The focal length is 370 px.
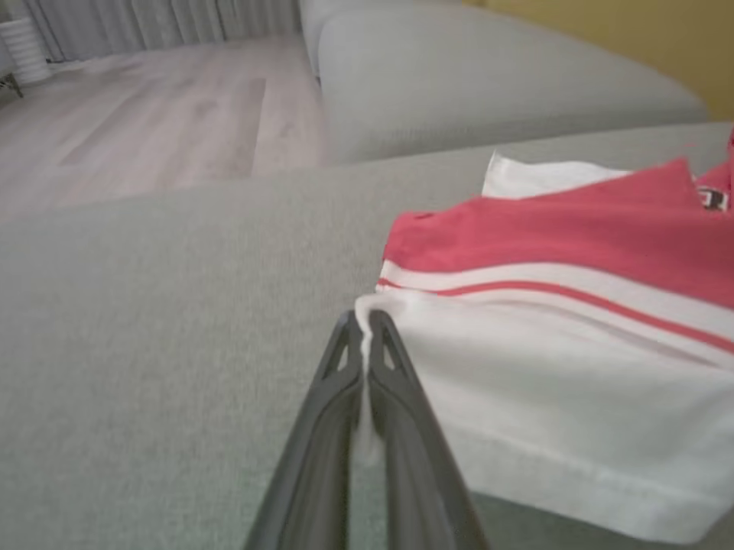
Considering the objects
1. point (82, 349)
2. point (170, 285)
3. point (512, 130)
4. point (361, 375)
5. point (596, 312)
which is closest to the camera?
point (361, 375)

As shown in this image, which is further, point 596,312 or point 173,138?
point 173,138

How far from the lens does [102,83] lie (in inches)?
86.80

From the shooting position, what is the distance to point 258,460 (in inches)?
5.34

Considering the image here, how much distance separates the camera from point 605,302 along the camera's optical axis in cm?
12.5

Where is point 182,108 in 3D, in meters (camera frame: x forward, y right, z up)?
(1.738, -0.858, 0.777)

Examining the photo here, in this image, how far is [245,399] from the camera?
15.5cm

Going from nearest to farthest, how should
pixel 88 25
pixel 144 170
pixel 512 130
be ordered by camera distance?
pixel 512 130 < pixel 144 170 < pixel 88 25

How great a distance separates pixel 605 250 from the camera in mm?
135

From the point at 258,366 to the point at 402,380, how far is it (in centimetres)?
10.7

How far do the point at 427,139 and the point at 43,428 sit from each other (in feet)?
1.579

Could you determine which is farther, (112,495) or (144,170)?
(144,170)

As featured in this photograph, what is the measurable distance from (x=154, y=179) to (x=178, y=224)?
1079 millimetres

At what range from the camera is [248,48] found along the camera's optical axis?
2704mm

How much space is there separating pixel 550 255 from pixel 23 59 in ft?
10.916

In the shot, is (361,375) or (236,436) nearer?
(361,375)

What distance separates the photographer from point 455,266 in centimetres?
16.0

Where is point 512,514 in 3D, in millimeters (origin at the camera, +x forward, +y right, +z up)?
(118, 48, -79)

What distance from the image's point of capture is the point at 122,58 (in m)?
2.784

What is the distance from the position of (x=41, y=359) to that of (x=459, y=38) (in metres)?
0.850

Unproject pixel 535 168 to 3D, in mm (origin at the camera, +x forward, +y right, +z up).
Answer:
(284, 127, 80)

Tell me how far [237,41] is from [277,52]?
698 millimetres

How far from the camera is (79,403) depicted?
159 millimetres
